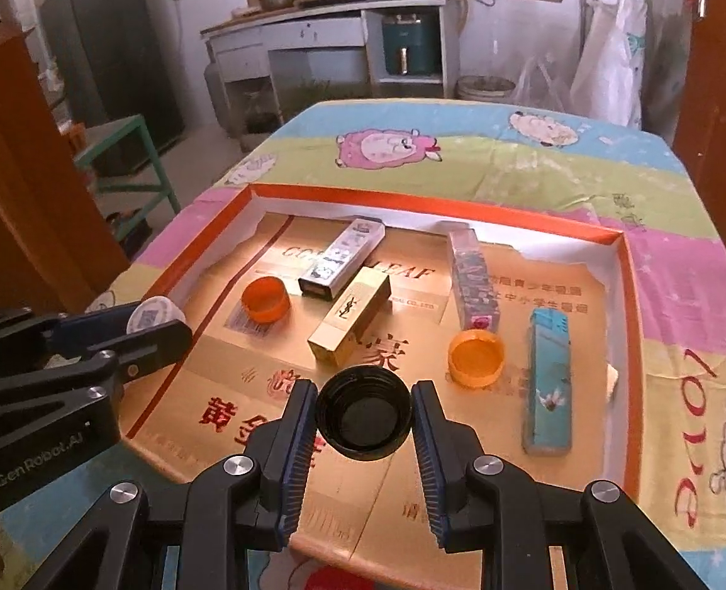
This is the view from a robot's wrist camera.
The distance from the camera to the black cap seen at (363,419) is 12 cm.
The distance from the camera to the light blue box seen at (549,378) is 17 cm.
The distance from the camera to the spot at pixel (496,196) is 31 cm.
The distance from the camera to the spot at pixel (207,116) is 244 cm.
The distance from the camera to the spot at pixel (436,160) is 37 cm.
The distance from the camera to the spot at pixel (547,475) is 15 cm.
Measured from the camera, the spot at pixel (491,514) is 7 cm away.
